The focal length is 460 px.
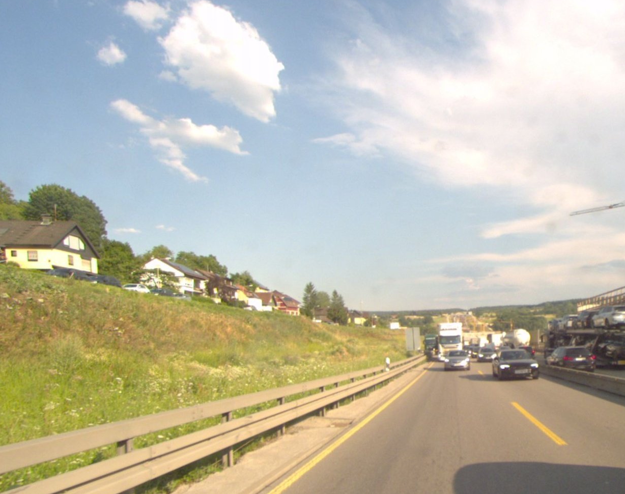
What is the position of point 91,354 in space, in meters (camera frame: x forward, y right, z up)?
(19.69, -7.67, -4.17)

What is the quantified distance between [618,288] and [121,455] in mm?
43645

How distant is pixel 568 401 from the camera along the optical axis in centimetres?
1159

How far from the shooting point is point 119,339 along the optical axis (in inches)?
994

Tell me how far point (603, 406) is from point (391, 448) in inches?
266

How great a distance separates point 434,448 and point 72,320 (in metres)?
21.1

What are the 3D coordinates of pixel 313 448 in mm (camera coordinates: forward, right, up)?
(7564, 7, -3324)

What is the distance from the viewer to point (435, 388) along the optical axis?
59.2 ft

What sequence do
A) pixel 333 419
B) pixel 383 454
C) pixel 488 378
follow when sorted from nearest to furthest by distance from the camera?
pixel 383 454 → pixel 333 419 → pixel 488 378

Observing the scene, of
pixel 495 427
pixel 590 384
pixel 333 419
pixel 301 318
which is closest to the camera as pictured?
pixel 495 427

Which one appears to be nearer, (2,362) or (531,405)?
(531,405)

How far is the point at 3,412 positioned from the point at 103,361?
5.82 metres

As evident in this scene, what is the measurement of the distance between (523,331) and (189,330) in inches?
1764

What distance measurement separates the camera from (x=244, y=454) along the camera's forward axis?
280 inches

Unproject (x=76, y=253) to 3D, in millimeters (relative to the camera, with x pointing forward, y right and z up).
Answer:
(73498, -28697, -1975)

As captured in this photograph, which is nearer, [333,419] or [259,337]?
[333,419]

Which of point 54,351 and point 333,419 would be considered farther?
point 54,351

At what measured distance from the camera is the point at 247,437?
649 cm

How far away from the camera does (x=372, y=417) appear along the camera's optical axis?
36.5 feet

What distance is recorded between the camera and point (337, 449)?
7682 mm

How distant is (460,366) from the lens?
29.8 m

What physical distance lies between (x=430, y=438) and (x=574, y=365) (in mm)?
15547

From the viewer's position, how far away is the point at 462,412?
1094 centimetres
